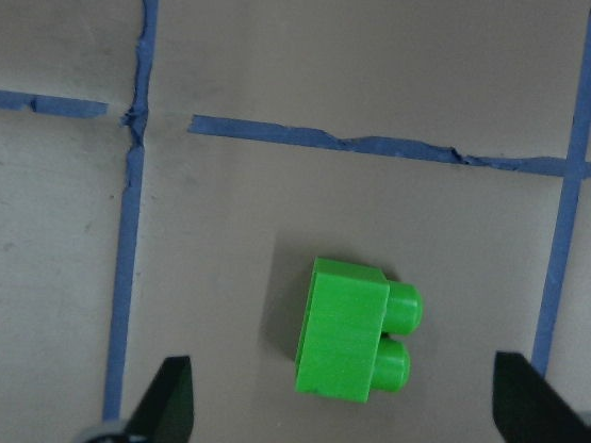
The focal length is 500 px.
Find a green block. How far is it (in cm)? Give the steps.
Pixel: (347, 358)
Edges: (346, 399), (372, 267)
Apparent span = √((372 - 346)² + (399 - 267)²) = 135 px
Actual span ≈ 6.8 cm
Depth = focal length · actual span / apparent span = 500 · 6.8 / 135 = 25.2 cm
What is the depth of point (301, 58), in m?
0.26
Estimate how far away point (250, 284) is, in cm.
27.9
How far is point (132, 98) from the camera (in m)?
0.27
